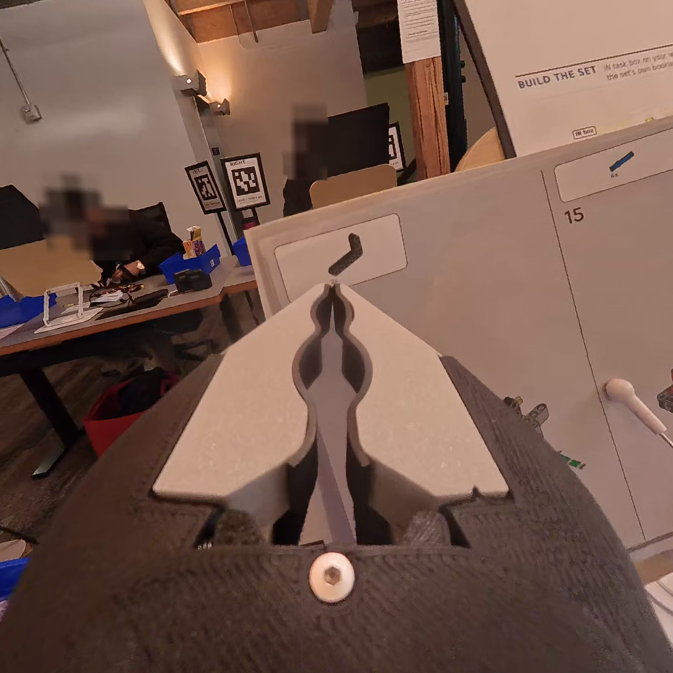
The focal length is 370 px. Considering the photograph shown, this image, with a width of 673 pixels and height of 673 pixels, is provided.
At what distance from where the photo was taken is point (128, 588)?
50 mm

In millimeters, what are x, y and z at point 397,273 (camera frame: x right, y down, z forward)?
(27, -29, 164)

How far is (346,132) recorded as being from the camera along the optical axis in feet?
4.205

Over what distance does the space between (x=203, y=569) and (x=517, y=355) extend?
160 mm

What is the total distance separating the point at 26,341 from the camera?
1.430 meters

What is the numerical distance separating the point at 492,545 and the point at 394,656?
0.075 feet

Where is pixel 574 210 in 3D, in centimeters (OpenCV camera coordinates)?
(10.9, -5.8, 16.9)

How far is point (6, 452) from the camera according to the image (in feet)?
6.883

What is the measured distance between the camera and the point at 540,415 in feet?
0.578

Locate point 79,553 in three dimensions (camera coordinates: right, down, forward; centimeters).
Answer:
(-3.9, 3.2, 5.7)

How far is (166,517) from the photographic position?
62mm

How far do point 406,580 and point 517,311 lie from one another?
5.82 inches

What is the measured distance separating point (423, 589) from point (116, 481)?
5.3 centimetres

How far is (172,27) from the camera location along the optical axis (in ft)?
13.292

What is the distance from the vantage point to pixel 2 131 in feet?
11.939

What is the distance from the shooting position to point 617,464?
0.180 metres
